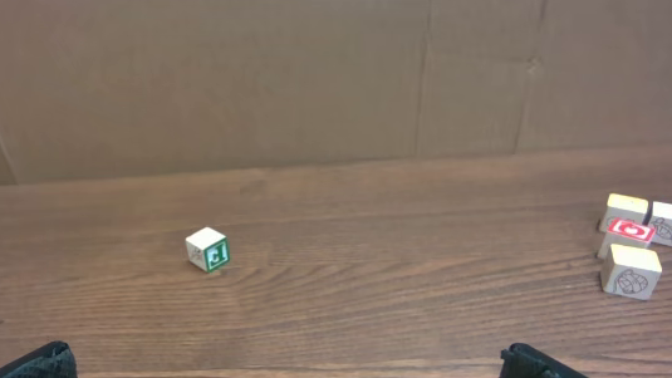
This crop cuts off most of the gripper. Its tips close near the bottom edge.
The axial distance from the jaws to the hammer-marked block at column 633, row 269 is 197 millimeters.
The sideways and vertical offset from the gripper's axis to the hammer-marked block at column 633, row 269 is 275 millimeters to the right and 100 millimeters down.
